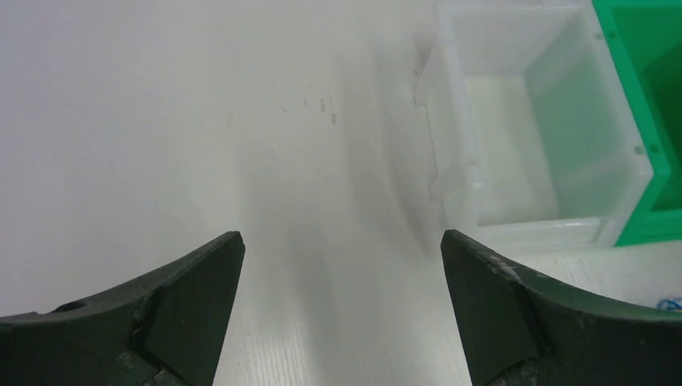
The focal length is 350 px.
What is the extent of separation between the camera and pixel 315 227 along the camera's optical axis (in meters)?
0.274

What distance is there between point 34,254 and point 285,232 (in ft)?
0.607

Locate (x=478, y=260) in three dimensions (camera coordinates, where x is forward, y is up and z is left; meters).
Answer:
(0.109, -0.021, -0.041)

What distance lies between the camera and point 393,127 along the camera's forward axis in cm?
30.3

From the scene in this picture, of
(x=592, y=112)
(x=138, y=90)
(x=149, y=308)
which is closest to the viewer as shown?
(x=149, y=308)

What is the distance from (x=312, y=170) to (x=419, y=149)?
0.093 m

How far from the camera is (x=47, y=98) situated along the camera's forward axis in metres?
0.293

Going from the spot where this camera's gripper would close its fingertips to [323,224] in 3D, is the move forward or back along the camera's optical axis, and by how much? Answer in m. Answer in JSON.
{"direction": "forward", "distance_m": 0.125}

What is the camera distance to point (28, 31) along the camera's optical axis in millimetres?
312

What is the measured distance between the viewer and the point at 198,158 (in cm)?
28.5

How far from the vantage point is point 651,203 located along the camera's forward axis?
0.752 feet

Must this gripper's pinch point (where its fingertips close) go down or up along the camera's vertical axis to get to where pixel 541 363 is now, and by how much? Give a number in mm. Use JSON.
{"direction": "down", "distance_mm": 18}

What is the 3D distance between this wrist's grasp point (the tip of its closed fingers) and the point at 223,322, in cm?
5.6

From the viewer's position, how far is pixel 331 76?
31.6 centimetres

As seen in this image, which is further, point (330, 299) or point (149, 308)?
point (330, 299)

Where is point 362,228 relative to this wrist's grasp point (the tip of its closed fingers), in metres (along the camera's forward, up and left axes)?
(0.126, -0.009, -0.014)

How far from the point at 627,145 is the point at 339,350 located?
237 millimetres

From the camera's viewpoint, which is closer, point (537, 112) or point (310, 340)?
point (310, 340)

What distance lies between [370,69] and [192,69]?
160 mm

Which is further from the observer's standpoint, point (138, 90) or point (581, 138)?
point (138, 90)

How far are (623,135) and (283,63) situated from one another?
0.269m

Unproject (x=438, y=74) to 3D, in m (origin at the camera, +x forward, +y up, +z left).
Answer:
(0.249, 0.086, -0.066)

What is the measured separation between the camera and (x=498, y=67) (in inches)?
12.31

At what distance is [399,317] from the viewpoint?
257 mm

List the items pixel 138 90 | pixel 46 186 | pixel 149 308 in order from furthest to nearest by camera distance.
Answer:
pixel 138 90 → pixel 46 186 → pixel 149 308

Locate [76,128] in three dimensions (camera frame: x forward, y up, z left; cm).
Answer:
(28.7, 5.5, 22.5)

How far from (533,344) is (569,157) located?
24.8cm
